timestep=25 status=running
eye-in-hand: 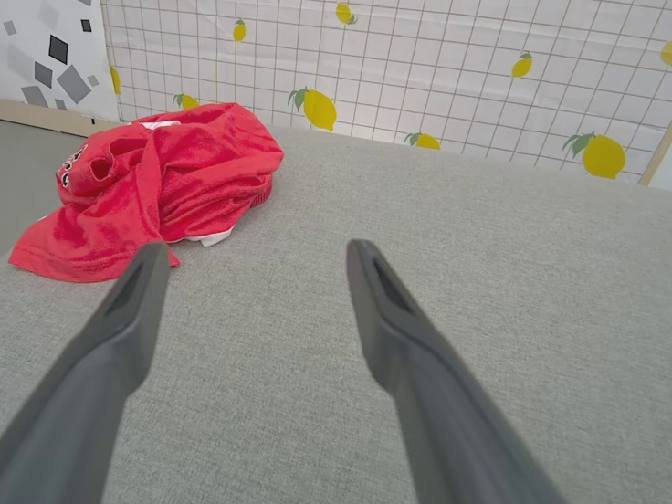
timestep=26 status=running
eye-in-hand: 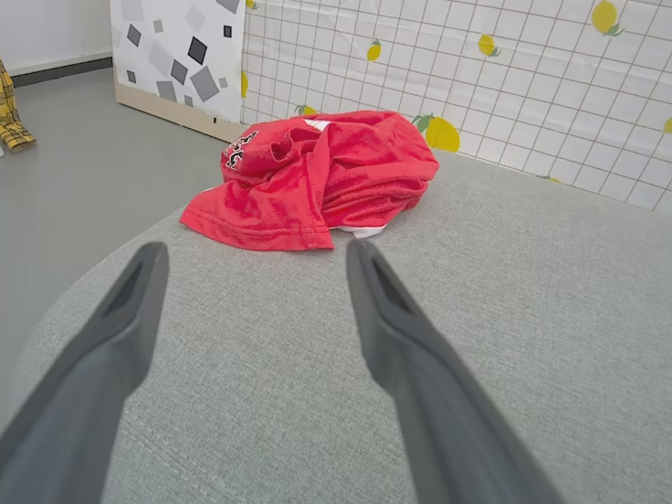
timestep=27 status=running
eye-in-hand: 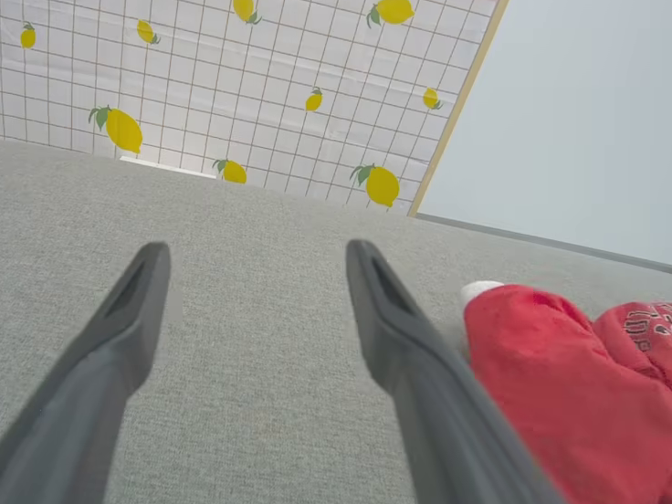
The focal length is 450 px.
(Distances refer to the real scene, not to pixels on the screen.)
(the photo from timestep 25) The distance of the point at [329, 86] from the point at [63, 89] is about 76.6 cm.
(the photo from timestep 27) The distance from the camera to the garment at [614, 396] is 24.6 cm.
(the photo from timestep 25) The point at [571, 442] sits 26.3 cm from the camera.
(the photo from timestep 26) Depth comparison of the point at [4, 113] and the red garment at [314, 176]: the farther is the point at [4, 113].
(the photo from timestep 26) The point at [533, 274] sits 38.2 cm from the camera.
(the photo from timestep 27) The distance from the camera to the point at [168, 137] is 89.6 cm.
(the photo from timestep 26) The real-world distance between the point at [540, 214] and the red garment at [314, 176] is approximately 23.3 cm.
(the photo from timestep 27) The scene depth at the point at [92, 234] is 30.6 cm.
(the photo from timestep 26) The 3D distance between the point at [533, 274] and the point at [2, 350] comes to 74.3 cm.
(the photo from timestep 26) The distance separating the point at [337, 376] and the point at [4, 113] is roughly 126.3 cm.
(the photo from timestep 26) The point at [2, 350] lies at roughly 63.3 cm from the camera.
